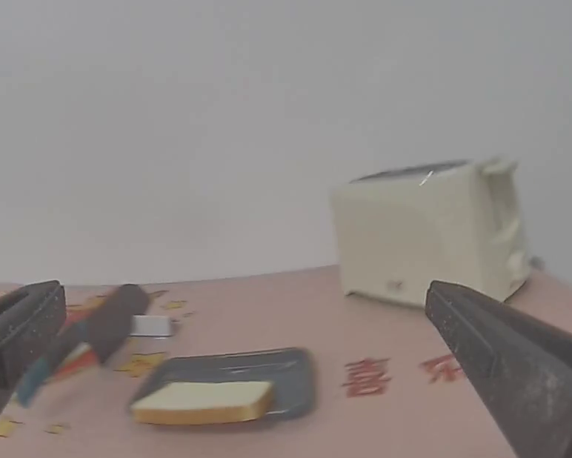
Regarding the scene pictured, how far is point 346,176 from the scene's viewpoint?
2.252 ft

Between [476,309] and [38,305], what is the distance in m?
0.106

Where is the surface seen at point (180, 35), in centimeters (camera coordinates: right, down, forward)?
(-21.0, -37.4, 67.3)

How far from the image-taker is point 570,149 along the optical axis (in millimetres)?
615

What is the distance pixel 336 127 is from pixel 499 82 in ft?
1.018

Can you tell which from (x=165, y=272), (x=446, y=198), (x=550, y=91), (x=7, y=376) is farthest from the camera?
(x=165, y=272)

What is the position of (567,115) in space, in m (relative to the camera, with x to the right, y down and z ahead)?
(0.523, -0.168, 0.605)

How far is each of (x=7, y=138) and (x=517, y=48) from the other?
112.9 cm

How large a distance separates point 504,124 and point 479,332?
670mm

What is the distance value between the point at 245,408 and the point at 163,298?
1.372 ft

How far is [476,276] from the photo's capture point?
15.25 inches

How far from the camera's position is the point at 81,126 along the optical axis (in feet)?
2.425

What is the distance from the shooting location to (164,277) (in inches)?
30.49

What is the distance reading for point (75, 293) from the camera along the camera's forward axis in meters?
0.735

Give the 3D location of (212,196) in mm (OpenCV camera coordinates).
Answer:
(-139, -58, 729)

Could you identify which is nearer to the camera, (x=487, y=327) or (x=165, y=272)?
(x=487, y=327)

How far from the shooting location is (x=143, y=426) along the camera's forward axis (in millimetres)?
321

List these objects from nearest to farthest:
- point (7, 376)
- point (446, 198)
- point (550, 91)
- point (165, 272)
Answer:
point (7, 376), point (446, 198), point (550, 91), point (165, 272)

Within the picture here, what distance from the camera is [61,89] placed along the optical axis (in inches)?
28.69

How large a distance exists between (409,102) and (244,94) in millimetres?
305

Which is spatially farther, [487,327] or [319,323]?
[319,323]

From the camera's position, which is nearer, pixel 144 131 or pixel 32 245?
pixel 144 131

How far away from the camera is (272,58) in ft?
2.175
